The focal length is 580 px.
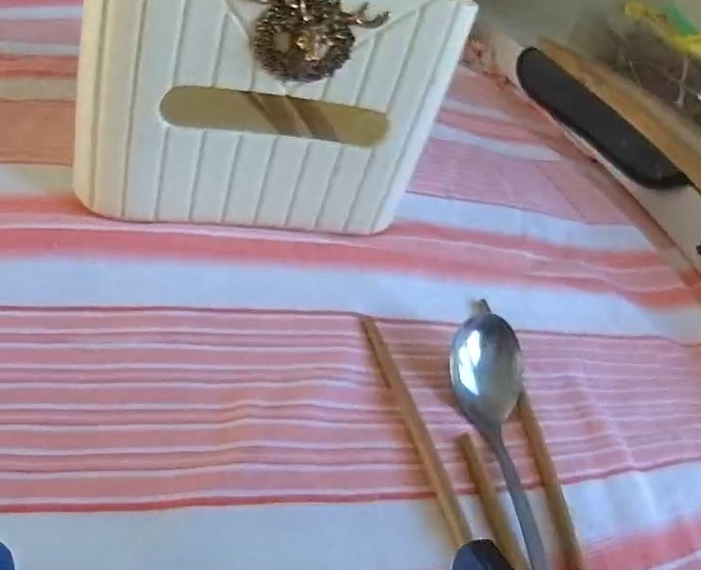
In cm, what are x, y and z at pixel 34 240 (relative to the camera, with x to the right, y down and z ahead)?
(-12.5, -2.2, 21.0)

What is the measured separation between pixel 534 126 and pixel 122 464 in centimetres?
50.9

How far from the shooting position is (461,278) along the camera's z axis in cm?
28.6

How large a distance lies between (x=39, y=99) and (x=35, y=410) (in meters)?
0.23

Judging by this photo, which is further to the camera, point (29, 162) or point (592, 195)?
point (592, 195)

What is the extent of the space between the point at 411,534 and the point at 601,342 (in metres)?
0.17

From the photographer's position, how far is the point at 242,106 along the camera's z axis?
0.726 feet

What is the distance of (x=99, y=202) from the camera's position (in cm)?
23.2

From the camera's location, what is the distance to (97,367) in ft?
0.58

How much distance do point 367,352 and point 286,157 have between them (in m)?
0.09

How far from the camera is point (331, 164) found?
0.25 meters

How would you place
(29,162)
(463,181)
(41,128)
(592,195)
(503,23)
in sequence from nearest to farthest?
(29,162) < (41,128) < (463,181) < (592,195) < (503,23)

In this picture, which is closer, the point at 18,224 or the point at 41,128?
the point at 18,224

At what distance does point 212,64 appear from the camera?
8.09 inches

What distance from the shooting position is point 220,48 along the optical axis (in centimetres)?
20.1

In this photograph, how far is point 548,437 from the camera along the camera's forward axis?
0.22 meters

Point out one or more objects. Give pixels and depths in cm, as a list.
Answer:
- white box [264, 81]: 21.6 cm

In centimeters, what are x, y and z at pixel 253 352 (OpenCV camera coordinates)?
(-3.4, 2.4, 20.5)
